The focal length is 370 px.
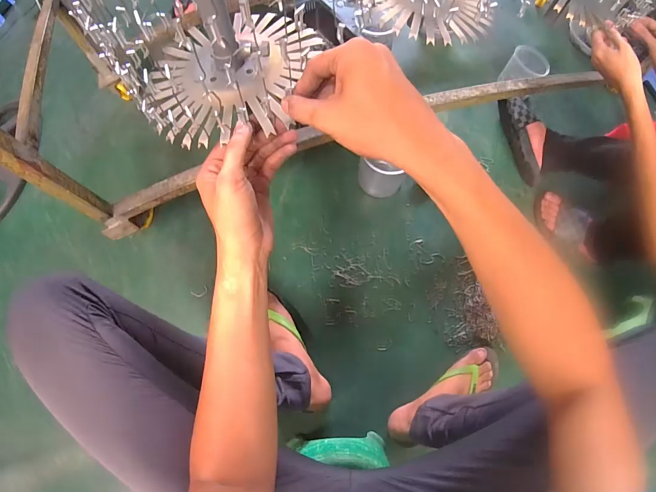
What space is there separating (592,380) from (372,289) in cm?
53.4

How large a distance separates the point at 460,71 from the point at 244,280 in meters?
0.865

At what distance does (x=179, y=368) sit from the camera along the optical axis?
0.384 m

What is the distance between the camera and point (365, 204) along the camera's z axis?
2.597 ft

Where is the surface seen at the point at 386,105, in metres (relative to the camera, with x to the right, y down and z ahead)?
(0.040, -0.096, 0.236)

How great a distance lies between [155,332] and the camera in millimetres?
379

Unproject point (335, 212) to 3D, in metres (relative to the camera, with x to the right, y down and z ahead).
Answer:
(0.016, -0.072, 0.782)

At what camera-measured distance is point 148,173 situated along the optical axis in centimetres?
83.1

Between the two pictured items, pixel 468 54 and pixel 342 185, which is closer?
pixel 342 185

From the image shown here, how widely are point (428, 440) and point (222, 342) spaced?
1.374 feet

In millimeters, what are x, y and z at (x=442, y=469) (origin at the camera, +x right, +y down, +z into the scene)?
(130, 250, 343)

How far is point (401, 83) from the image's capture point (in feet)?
0.785

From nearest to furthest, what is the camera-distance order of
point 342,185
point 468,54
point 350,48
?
1. point 350,48
2. point 342,185
3. point 468,54

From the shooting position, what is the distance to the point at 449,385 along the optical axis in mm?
635

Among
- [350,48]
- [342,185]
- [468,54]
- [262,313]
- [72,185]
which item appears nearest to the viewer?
[350,48]

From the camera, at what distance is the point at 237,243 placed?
1.072 feet

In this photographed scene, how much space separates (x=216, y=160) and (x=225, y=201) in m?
0.053

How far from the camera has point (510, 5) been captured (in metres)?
0.978

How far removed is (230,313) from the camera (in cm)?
32.7

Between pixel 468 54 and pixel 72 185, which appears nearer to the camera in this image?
pixel 72 185

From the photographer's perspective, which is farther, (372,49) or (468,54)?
(468,54)

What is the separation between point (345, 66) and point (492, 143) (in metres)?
0.755

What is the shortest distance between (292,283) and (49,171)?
50.0 centimetres
